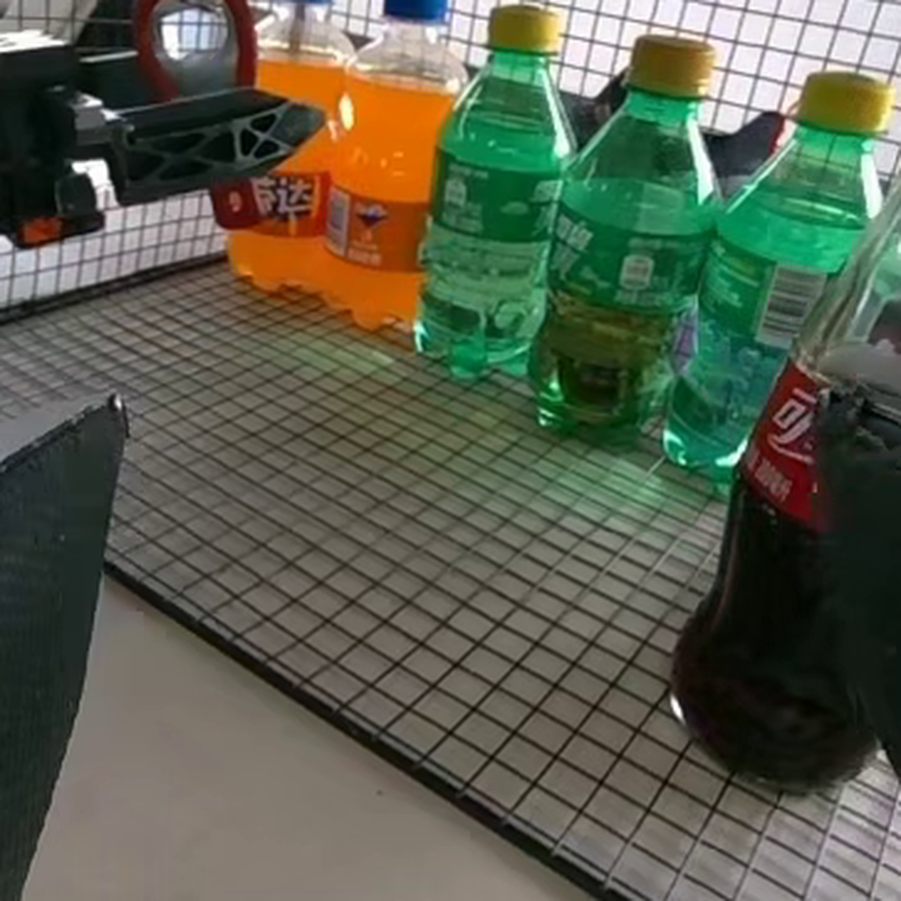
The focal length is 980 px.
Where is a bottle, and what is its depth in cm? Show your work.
Pixel: (637, 211)
Endpoints: (581, 432), (680, 38)
Size in pixels = sqrt((680 - 581)^2 + (432 - 38)^2) = 406 px
Real size ≈ 15.8 cm
Distance = focal length * real size / size in pixels = 980 * 15.8 / 406 = 38.1 cm
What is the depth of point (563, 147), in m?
0.409
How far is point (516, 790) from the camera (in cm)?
24.0
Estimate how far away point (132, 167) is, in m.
0.292
